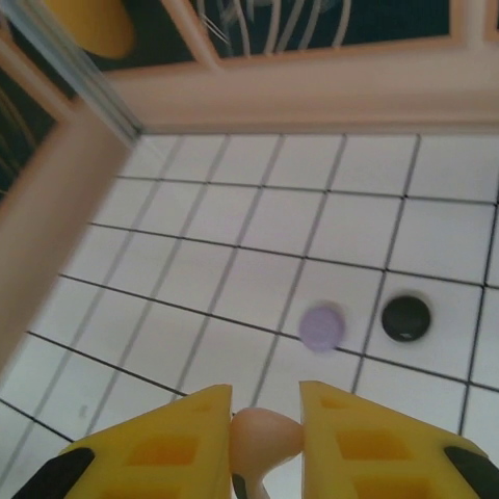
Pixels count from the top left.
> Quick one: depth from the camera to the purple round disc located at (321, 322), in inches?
17.5 in
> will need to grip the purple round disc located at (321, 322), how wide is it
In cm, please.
4.7 cm
